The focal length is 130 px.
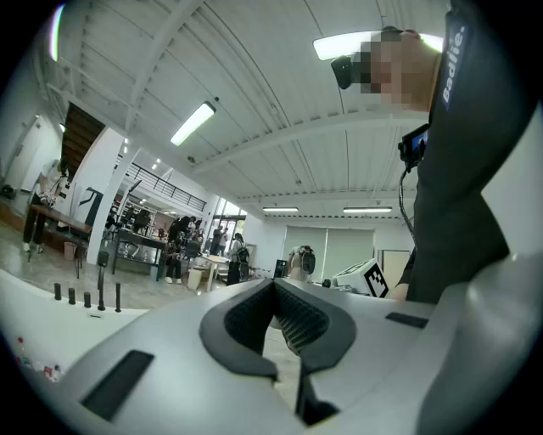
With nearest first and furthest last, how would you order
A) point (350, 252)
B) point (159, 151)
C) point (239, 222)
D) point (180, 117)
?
1. point (180, 117)
2. point (159, 151)
3. point (350, 252)
4. point (239, 222)

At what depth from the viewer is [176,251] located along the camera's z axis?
8.961 ft

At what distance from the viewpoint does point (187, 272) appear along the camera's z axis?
297.8 cm

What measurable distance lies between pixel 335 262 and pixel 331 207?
214.3cm

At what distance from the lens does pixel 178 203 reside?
17.893ft

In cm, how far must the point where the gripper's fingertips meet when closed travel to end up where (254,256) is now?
581.7

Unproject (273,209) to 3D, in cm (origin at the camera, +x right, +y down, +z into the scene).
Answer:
(5.1, -23.3, 404.7)

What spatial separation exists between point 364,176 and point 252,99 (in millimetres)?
2417

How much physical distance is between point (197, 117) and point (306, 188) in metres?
2.680

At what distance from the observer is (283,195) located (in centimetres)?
373.5

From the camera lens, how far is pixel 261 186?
3.539 metres

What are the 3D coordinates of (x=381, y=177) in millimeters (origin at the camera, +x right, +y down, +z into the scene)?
(2210, -802, 2069)

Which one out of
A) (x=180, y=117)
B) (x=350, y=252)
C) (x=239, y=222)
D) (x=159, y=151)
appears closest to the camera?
(x=180, y=117)

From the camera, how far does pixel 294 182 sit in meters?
3.002

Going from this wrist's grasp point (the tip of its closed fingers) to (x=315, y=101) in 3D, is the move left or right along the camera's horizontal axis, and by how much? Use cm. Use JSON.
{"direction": "right", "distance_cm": 51.9}

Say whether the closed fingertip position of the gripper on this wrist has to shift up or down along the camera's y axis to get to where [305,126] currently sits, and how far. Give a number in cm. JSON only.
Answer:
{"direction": "up", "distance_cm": 128.9}

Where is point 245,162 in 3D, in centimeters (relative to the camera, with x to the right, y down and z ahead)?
(-57.9, -118.8, 265.9)

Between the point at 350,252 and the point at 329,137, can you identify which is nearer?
the point at 329,137

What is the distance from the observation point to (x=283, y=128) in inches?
66.64

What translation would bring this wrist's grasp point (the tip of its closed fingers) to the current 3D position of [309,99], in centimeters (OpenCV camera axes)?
(44.5, -147.7, 109.5)

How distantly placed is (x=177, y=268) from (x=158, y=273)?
1.642 feet

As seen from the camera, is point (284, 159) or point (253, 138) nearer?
point (253, 138)

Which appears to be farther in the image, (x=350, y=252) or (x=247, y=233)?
(x=247, y=233)

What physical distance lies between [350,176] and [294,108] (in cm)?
175.2

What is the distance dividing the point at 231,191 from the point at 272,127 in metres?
2.921

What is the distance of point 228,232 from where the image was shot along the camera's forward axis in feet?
19.767

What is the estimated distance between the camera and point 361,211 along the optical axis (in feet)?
9.122
